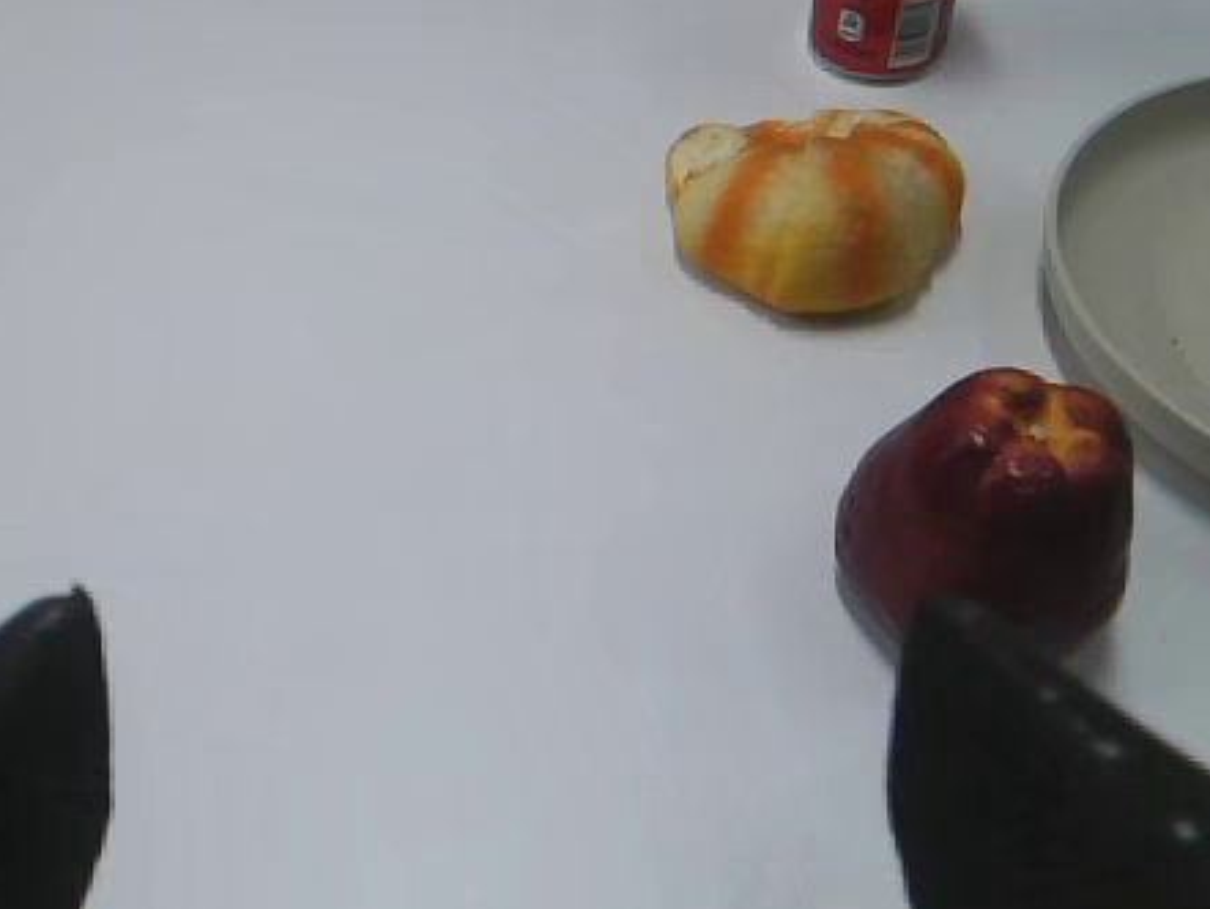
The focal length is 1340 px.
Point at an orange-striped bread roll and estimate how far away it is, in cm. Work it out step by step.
Pixel: (828, 214)
Opposite edges: (673, 220), (960, 203)
Size in the image = √((960 − 673)² + (220 − 203)²) = 288 px
True size ≈ 9.5 cm
Depth = focal length × true size / size in the image = 1340 × 9.5 / 288 = 44.2 cm
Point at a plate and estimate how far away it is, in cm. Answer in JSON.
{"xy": [1192, 236], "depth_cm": 46.8}
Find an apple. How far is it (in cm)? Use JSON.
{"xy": [997, 502], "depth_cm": 32.7}
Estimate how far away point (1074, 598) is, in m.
0.332
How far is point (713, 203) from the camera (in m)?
0.457
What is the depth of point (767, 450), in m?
0.419
